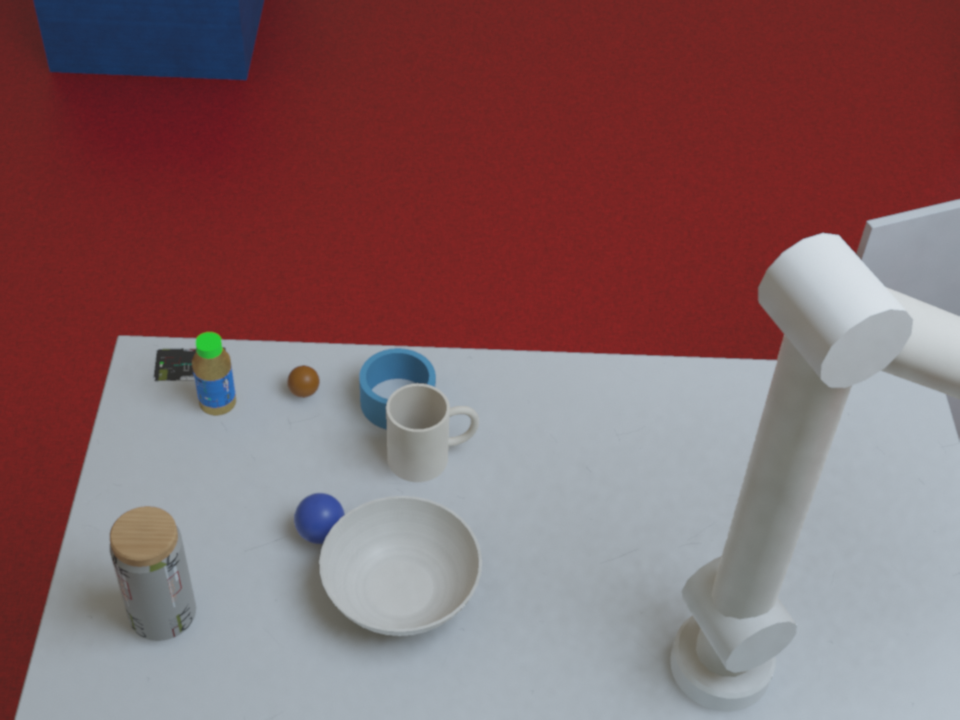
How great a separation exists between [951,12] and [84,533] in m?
2.953

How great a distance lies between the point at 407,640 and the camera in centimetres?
144.0

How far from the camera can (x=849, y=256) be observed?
3.359 feet

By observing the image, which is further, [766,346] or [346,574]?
[766,346]

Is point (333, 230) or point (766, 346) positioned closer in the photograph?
point (766, 346)

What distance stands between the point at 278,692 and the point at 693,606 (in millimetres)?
432

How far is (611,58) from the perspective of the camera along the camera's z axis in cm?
344.1

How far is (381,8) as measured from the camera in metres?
3.553

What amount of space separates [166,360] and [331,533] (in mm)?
378

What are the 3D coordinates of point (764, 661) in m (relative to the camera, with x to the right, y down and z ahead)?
(0.284, 0.301, 1.354)

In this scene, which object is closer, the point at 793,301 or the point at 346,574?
the point at 793,301

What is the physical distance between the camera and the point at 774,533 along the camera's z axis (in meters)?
1.200

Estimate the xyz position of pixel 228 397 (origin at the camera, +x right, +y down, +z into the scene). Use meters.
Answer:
(-0.301, 0.045, 1.625)

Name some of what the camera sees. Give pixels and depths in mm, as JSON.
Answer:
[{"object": "bowl", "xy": [400, 565], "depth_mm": 1498}]

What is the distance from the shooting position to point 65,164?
10.101ft

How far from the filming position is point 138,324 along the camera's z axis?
275.1 cm

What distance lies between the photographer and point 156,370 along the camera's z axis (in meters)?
1.683

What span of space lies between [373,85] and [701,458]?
6.394 ft
